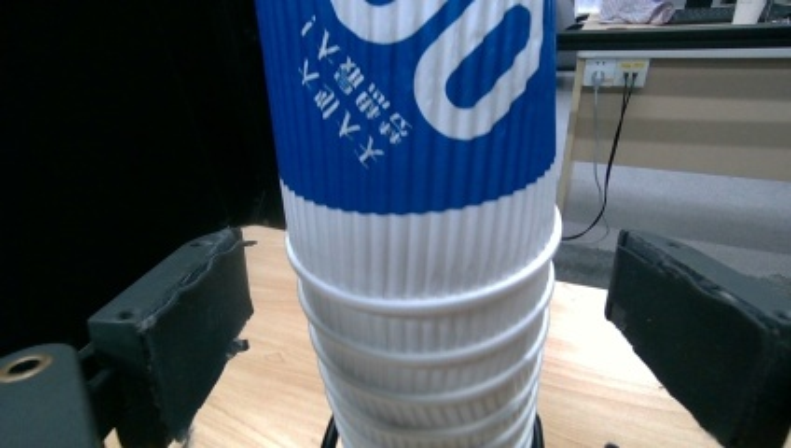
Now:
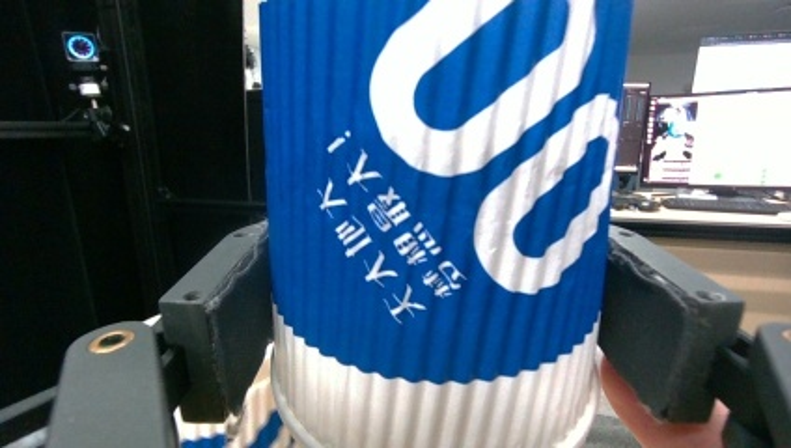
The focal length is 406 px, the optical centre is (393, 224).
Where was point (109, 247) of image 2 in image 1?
[208, 94]
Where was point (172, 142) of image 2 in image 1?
out of view
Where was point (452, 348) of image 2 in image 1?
moved
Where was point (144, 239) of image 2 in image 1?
[238, 86]
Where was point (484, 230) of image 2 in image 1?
moved
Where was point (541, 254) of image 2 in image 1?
moved
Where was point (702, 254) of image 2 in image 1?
out of view
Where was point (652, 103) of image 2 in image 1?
out of view
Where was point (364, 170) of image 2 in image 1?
moved
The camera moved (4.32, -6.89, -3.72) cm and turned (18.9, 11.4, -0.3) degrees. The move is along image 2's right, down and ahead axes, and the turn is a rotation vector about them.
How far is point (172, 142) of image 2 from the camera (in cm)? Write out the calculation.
Match in image 1: out of view, so can't triangulate
Estimated depth ≈ 127.0 cm
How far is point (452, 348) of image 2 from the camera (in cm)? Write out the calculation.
Match in image 1: it moved, so can't triangulate
Estimated depth ≈ 6.2 cm
